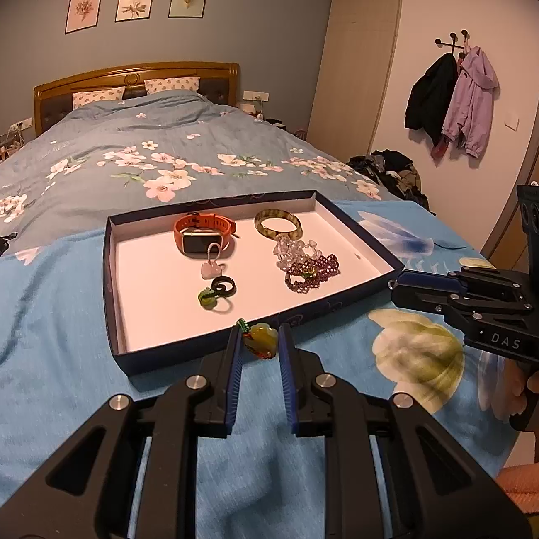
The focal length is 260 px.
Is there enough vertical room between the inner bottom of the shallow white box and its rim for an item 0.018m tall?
Yes

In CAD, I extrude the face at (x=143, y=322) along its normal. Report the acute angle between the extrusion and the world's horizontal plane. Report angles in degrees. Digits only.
90

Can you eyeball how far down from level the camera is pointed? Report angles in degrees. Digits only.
41

